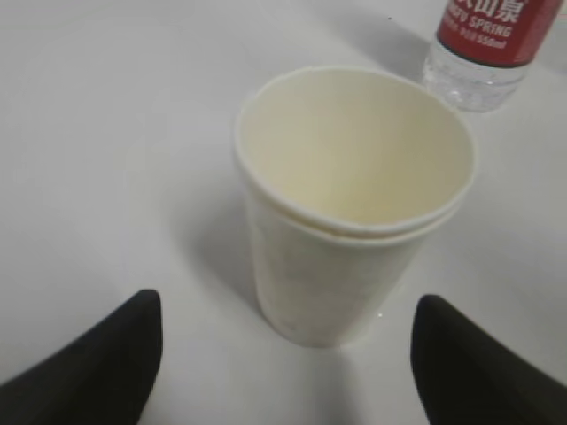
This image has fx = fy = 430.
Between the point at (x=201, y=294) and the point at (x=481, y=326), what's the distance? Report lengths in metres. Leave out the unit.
0.109

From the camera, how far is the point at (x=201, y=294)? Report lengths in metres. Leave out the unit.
0.171

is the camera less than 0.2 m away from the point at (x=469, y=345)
yes

